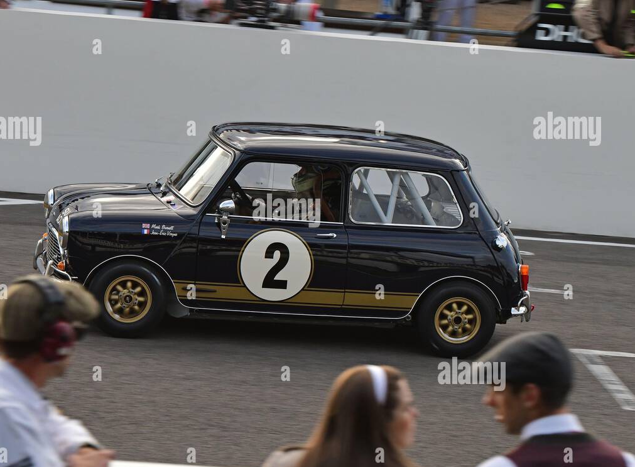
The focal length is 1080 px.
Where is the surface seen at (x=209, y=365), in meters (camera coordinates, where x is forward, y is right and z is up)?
(7.48, -0.75, -0.91)

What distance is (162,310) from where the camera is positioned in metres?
7.87

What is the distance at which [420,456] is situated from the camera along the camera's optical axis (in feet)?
20.4

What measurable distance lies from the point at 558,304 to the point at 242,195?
3.47 metres

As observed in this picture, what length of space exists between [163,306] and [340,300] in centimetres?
129

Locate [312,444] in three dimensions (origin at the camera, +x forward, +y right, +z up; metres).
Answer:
(3.12, -0.01, -0.61)

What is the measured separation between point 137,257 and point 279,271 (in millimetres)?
1031

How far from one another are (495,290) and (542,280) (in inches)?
106

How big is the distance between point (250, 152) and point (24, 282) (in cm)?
501

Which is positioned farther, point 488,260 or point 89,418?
point 488,260

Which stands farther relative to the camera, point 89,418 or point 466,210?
point 466,210

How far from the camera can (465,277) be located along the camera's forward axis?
8096 mm

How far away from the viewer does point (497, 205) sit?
12.8 metres

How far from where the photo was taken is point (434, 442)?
645 centimetres

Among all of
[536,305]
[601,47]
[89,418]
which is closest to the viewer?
[89,418]

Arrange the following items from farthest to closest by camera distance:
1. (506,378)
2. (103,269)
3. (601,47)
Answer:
(601,47)
(103,269)
(506,378)

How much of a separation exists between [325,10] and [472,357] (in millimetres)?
8544

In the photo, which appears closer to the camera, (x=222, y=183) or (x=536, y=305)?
(x=222, y=183)

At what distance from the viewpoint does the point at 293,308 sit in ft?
26.1

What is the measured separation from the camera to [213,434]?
20.4 feet

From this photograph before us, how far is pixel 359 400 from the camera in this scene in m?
3.06

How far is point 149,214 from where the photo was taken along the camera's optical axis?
7.89 metres

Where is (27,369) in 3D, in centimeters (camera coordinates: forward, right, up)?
(298, -80, -38)
